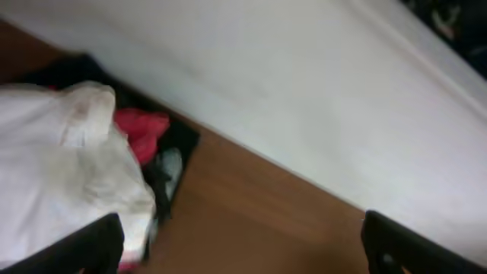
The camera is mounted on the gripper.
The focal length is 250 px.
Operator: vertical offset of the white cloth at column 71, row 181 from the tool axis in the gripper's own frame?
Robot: The gripper's vertical error to the white cloth at column 71, row 181, expressed in its own frame, is 9.3 centimetres down.
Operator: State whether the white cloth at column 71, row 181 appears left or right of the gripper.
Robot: Horizontally, the white cloth at column 71, row 181 is offset from the gripper to the left.
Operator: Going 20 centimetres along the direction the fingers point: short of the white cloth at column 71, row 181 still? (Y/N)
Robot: N
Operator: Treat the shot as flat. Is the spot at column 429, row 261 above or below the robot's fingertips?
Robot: In the shot, the spot at column 429, row 261 is below the robot's fingertips.
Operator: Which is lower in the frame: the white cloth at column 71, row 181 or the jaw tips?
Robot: The jaw tips are lower in the frame.
